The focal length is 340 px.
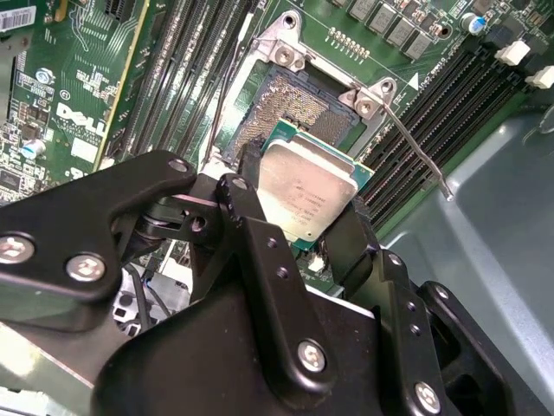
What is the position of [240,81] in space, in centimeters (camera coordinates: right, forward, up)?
(-1.7, 16.7, 6.1)

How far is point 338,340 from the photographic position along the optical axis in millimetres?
81

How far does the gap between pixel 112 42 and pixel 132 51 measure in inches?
1.60

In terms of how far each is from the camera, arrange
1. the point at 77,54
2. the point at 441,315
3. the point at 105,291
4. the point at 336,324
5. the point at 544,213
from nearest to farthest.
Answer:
1. the point at 105,291
2. the point at 336,324
3. the point at 441,315
4. the point at 544,213
5. the point at 77,54

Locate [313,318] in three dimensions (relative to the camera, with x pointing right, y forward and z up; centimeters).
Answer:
(0.8, 7.2, -2.4)

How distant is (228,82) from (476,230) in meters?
0.142

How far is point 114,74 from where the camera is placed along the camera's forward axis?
0.168m

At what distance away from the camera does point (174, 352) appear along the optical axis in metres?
0.059

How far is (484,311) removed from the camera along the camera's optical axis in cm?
14.3

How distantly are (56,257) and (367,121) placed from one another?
0.153 metres

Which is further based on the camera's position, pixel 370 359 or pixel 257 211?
pixel 257 211

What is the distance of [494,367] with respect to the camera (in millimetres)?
90

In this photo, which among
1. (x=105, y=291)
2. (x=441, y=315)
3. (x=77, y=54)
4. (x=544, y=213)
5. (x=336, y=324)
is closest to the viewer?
(x=105, y=291)

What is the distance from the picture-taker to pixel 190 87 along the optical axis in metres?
0.169

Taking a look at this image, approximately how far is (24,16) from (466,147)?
20.7cm

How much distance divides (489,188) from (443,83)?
0.191ft

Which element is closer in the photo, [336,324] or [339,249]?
[336,324]

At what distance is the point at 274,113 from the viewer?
174 mm

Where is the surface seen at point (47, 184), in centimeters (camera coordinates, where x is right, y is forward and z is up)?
(-14.0, 20.8, 1.3)

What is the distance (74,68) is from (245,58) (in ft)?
0.280

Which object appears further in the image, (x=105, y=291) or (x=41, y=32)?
(x=41, y=32)

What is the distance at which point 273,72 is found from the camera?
0.162 metres

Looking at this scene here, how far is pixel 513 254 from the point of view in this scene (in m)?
0.145
